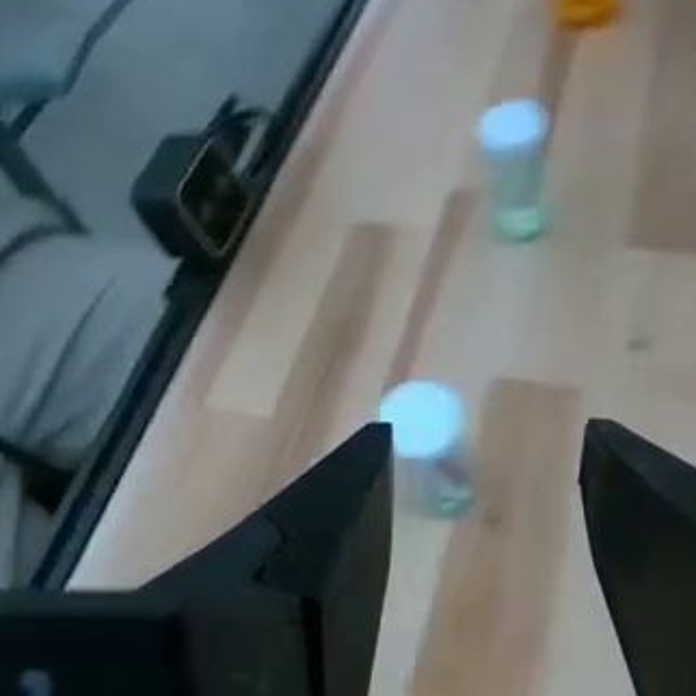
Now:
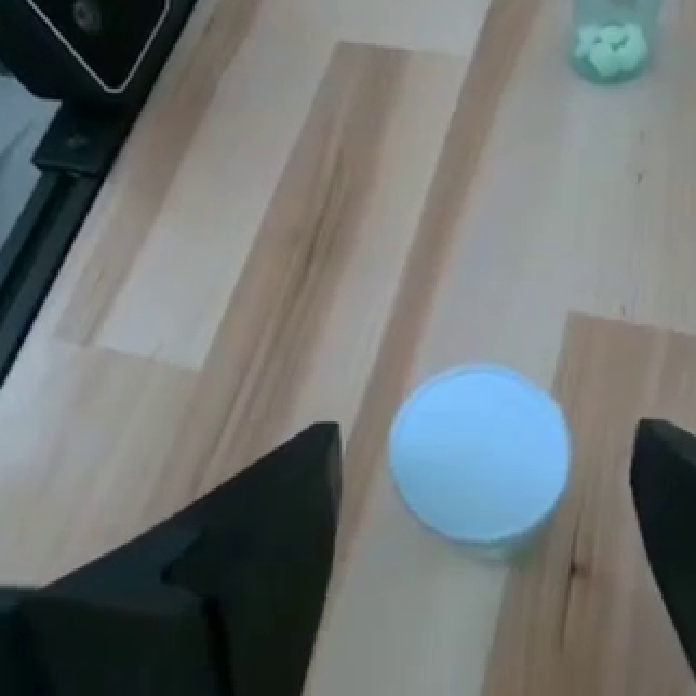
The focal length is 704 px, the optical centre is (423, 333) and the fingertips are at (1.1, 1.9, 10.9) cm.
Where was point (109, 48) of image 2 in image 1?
[215, 229]
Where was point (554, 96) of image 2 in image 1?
[486, 250]
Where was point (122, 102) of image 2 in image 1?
[221, 260]
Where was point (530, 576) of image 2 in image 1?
[465, 523]
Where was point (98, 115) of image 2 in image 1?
[204, 269]
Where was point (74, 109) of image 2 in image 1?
[191, 264]
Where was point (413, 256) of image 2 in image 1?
[399, 347]
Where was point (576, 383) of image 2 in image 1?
[492, 418]
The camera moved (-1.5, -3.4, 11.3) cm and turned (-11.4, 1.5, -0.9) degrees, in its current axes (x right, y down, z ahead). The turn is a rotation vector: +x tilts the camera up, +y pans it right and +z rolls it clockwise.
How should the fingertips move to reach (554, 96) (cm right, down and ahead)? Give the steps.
Same point in image 1: (486, 250)
Lens distortion: small
With the camera's turn undone = (486, 250) rotated by (11.4, -1.5, 0.9) degrees = (472, 104)
Shift in x = 472 - 554 = -82 px
Pixels from centre = 472 - 423 = 49 px
Depth = (focal length · move right - pixels from centre · move ahead) / shift = (704 · (-1.5) - 49 · 11.3) / (-82) = (-1056 - 553.7) / (-82) = -1609.7 / (-82) = 19.6 cm
Right of the camera = (x - centre x) · depth / focal length = (554 - 423) · 19.6 / 704 = 3.6 cm
Down from the camera = (y - centre y) · depth / focal length = (96 - 333) · 19.6 / 704 = -6.6 cm
From the fingertips = (right, down, depth) - fingertips = (3.6, -6.6, 19.6) - (1.1, 1.9, 10.9) = (2.5, -8.5, 8.7) cm
Between the fingers? no
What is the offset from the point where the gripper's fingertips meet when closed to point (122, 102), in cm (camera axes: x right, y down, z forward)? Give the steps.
Same point in image 1: (221, 260)
Lens distortion: small
With the camera's turn undone = (221, 260) rotated by (11.4, -1.5, 0.9) degrees = (194, 109)
Shift in x = 194 - 122 = 72 px
Pixels from centre = 194 - 423 = -229 px
Depth = (focal length · move right - pixels from centre · move ahead) / shift = (704 · (-1.5) - (-229) · 11.3) / 72 = (-1056 - (-2587.7)) / 72 = 1531.7 / 72 = 21.3 cm
Right of the camera = (x - centre x) · depth / focal length = (122 - 423) · 21.3 / 704 = -9.1 cm
Down from the camera = (y - centre y) · depth / focal length = (102 - 333) · 21.3 / 704 = -7.0 cm
From the fingertips = (right, down, depth) - fingertips = (-9.1, -7.0, 21.3) - (1.1, 1.9, 10.9) = (-10.2, -8.9, 10.4) cm
Between the fingers? no
